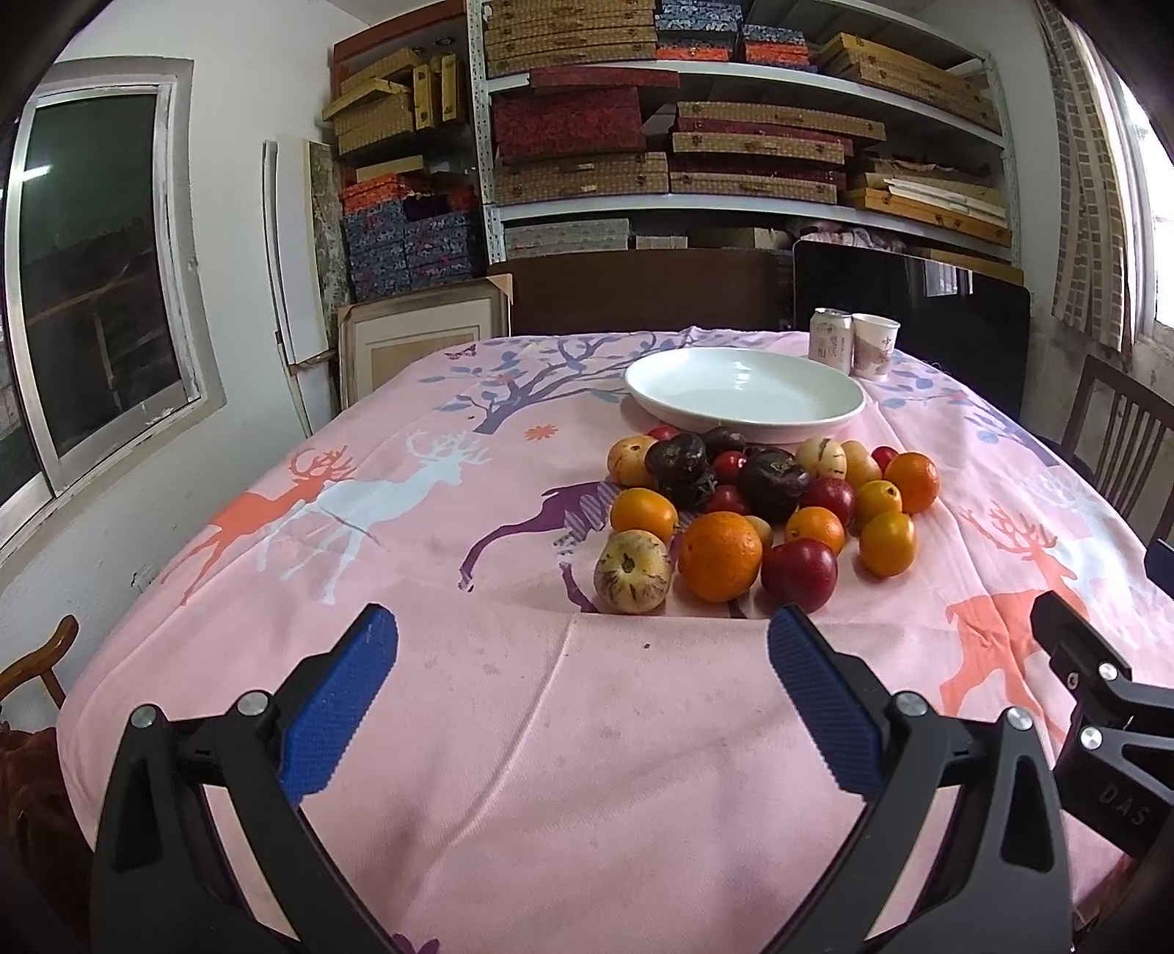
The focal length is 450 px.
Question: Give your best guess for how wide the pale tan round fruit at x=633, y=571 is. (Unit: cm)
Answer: ~3.8 cm

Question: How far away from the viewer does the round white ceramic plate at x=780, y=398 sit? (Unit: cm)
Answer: ~46.1 cm

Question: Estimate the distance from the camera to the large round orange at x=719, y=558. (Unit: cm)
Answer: ~20.9 cm

